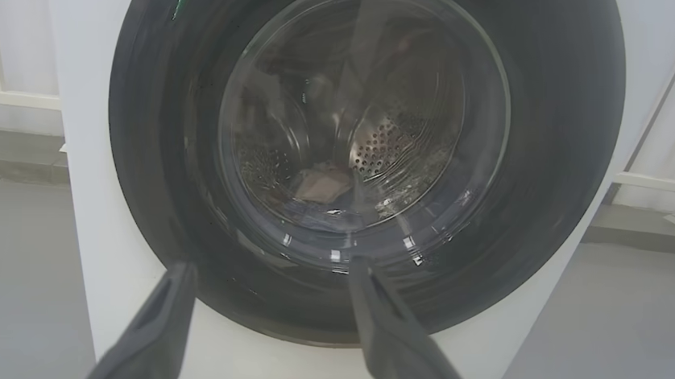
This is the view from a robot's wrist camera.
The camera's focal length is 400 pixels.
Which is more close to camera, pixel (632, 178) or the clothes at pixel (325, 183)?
The clothes at pixel (325, 183)
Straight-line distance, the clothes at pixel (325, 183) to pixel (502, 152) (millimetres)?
About 184 mm
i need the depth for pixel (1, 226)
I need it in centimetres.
About 85.8 cm
